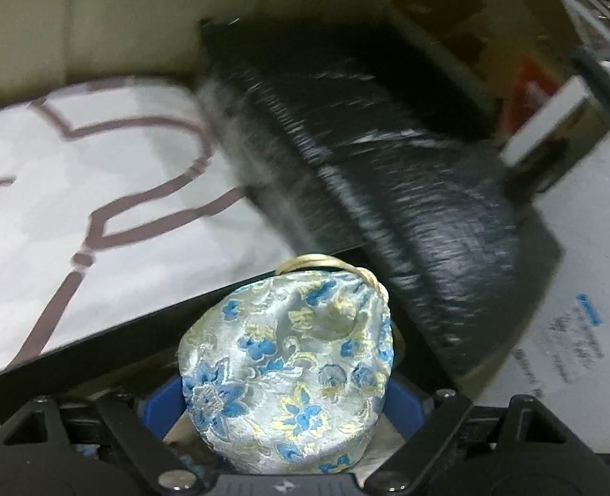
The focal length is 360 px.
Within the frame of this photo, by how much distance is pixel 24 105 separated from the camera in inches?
10.23

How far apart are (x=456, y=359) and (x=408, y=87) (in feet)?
0.754

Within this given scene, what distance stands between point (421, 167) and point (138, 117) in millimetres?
238

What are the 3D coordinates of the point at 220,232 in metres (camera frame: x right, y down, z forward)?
(-0.056, -0.011, 0.243)

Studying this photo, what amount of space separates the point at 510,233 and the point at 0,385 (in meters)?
0.323

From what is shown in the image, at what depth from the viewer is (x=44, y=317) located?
17.7 centimetres

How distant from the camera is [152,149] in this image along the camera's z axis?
0.274m

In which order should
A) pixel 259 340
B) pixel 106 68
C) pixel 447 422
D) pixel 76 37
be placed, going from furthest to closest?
pixel 106 68, pixel 76 37, pixel 259 340, pixel 447 422

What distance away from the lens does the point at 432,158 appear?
0.820 feet

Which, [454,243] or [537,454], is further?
[454,243]

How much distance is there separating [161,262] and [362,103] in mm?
176

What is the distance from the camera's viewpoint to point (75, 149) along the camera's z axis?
0.253m

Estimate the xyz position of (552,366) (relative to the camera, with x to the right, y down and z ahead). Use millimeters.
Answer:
(268, 114, 313)

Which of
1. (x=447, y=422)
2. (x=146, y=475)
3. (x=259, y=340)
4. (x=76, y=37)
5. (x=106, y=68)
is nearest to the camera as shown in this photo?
(x=146, y=475)

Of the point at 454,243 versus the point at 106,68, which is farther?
the point at 106,68

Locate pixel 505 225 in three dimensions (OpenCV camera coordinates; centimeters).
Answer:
(15.5, -2.2, 25.5)

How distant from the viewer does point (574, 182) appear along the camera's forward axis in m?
0.265

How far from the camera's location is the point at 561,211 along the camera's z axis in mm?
282

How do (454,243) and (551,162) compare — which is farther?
(551,162)

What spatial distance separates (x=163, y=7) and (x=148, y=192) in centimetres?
21.5

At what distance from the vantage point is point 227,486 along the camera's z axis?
0.183 ft

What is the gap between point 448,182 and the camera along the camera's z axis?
24.4cm

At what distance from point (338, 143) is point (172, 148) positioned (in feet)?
0.470
